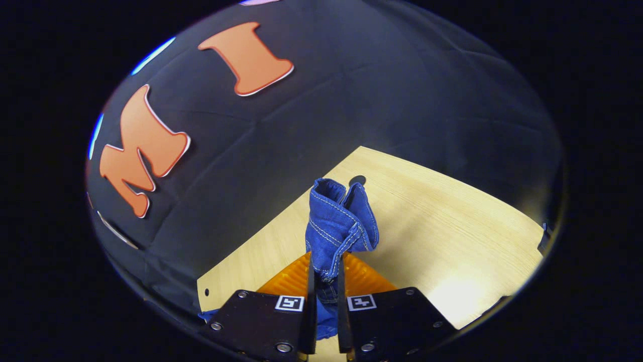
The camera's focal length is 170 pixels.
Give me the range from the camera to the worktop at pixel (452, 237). Approximately 195mm.
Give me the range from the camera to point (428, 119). Approximately 427mm.
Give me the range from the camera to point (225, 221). Approximately 427mm.
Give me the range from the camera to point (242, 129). Approximately 338mm.
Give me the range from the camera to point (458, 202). Approximately 229mm.
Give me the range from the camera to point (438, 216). Approximately 240mm.
